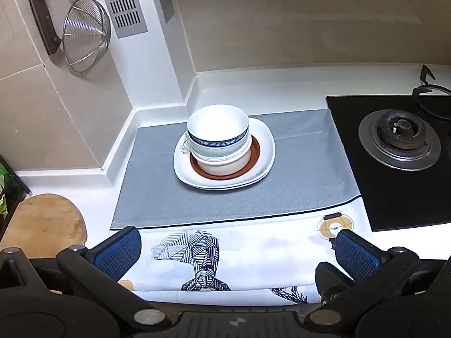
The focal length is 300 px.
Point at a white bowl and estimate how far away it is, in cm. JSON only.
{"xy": [220, 169], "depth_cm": 57.8}
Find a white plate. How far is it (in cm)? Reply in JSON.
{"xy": [184, 158], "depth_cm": 63.6}
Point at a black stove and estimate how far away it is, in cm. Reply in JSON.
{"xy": [422, 169], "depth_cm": 55.1}
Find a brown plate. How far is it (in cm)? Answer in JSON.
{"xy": [256, 149], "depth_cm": 62.3}
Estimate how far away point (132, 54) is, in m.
0.65
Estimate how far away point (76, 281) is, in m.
0.07
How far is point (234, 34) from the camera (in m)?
0.75
